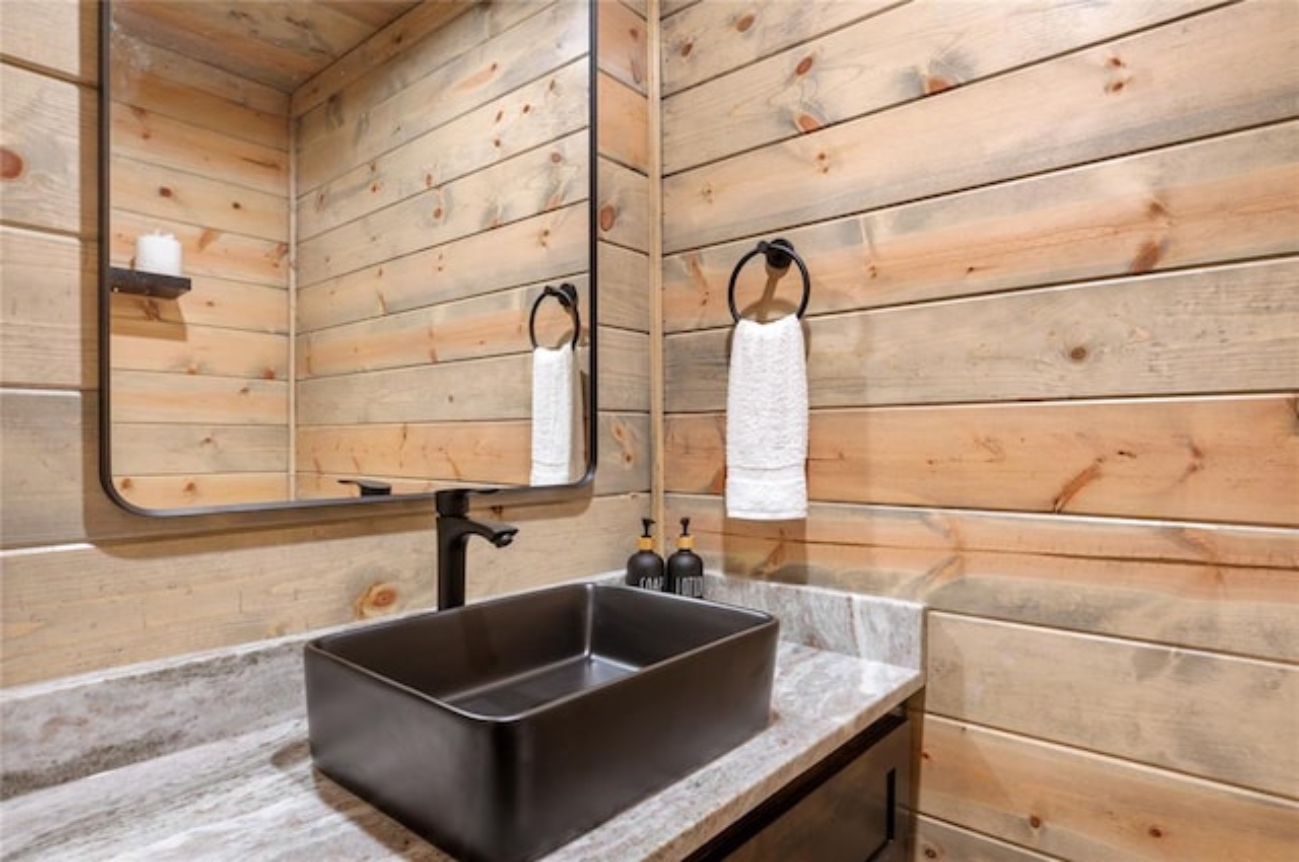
**Question:** Could you tell me whether the folded white towel seen at <768, 420> would fit into a gap 0.06m wide? (yes/no)
**Answer:** No.

**Question:** The soap dispenser seen at <687, 566>: how wide?
**Answer:** 0.07m, roughly.

**Question:** What is the length of the soap dispenser seen at <687, 566> at its widest or tallest, whichever is longer?
**Answer:** Somewhere around 0.16m.

